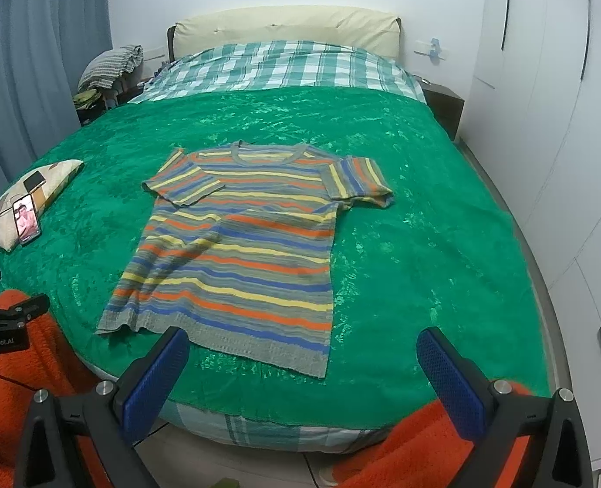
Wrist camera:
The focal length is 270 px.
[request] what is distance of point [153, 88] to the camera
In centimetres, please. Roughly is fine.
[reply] Around 154 centimetres
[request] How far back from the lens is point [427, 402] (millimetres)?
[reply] Around 266 millimetres
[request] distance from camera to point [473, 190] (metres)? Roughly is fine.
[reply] Around 0.54 metres
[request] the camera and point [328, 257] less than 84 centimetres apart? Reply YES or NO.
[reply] YES
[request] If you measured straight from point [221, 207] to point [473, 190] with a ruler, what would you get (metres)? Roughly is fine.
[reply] Around 0.57 metres
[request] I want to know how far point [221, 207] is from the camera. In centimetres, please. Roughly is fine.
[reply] Around 49 centimetres
